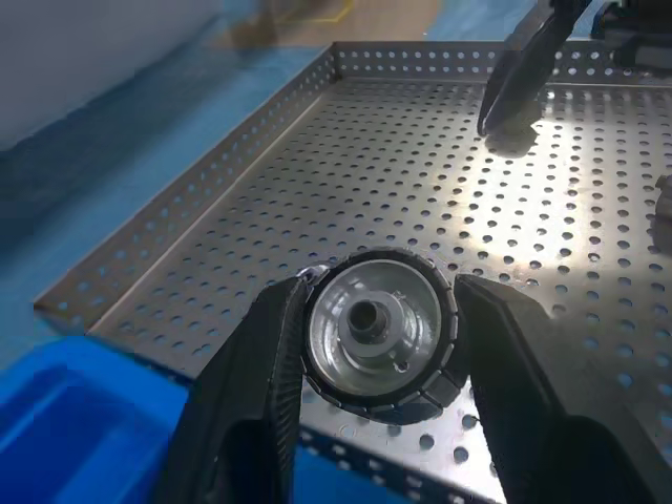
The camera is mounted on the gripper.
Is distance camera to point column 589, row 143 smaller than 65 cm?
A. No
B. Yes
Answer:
B. Yes
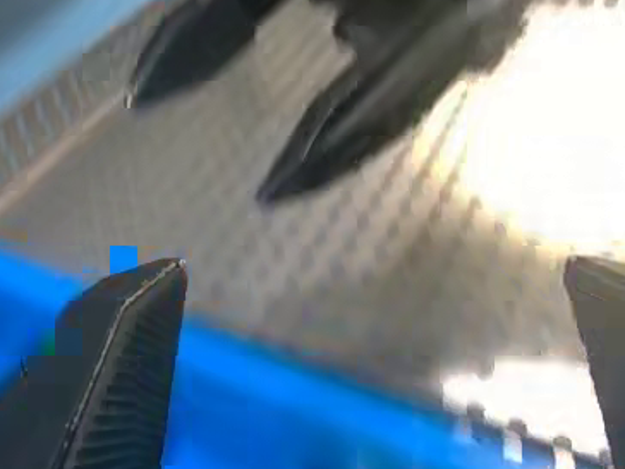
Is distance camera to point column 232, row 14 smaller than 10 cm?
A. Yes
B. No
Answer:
B. No
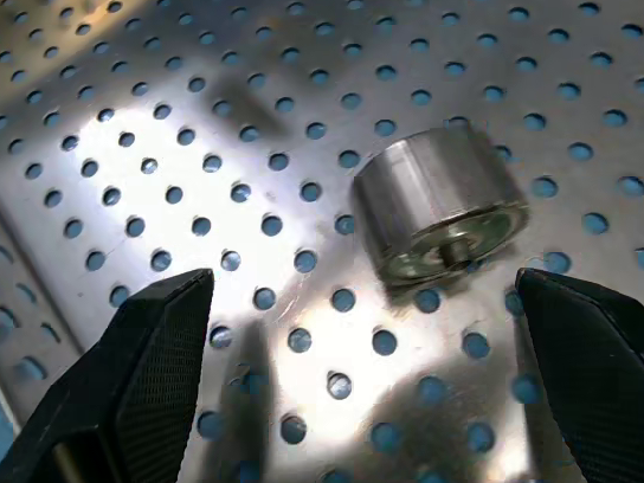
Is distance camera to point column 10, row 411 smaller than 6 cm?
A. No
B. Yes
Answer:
A. No
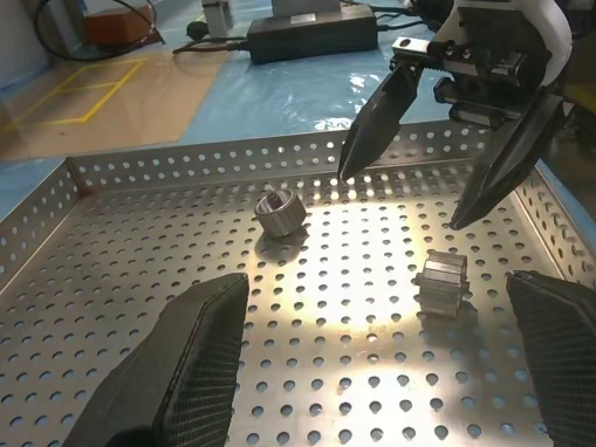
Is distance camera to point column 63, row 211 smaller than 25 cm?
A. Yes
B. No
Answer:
B. No
